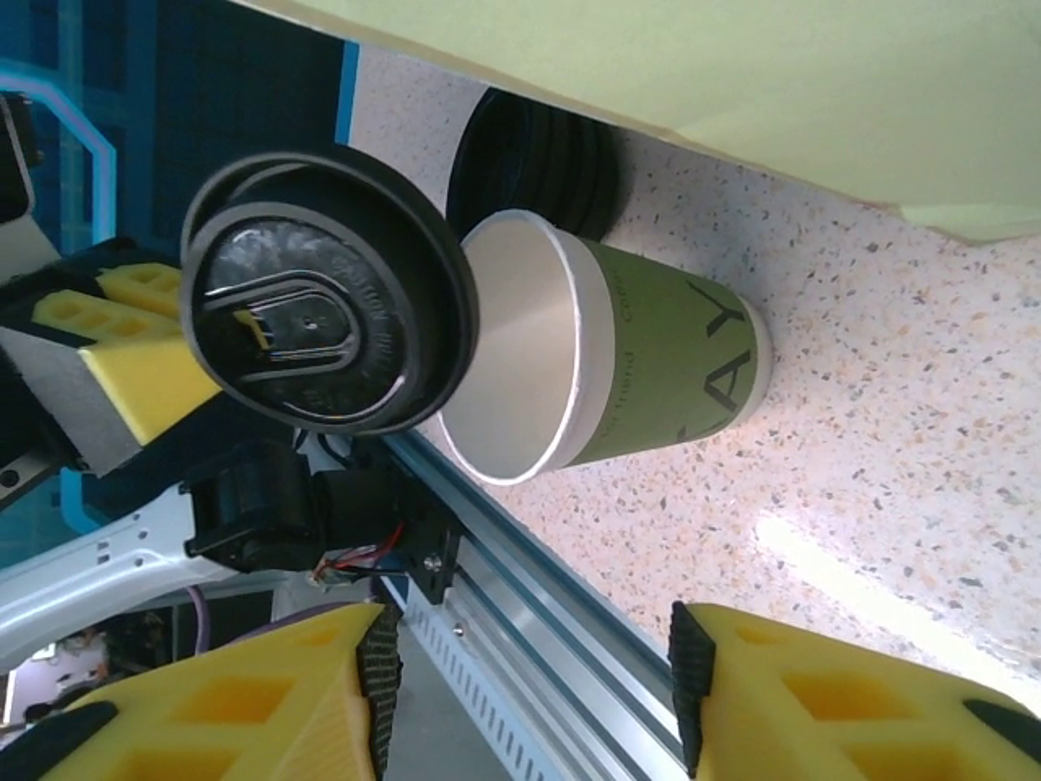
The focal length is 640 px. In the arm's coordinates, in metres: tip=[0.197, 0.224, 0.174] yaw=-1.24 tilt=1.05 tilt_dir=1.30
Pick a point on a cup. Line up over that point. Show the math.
Cup: pixel (612, 353)
Where the gripper would land: (990, 527)
Error right in the picture ≈ -0.056 m
Error up in the picture ≈ 0.051 m
Picture right, in the arm's axes = (cos(yaw), sin(yaw)) = (cos(-1.24), sin(-1.24)) = (0.325, -0.946)
Picture up, in the arm's axes = (-sin(yaw), cos(yaw)) = (0.946, 0.325)
Move = error right * picture right + error up * picture up = -0.056 * (0.325, -0.946) + 0.051 * (0.946, 0.325) = (0.030, 0.070) m
Goal = tip + move = (0.197, 0.224) + (0.030, 0.070) = (0.227, 0.294) m
Distance to move = sqrt(0.030^2 + 0.070^2) = 0.076 m
Lined up before the move (within 0.02 m)? 0.076 >= 0.02, so no
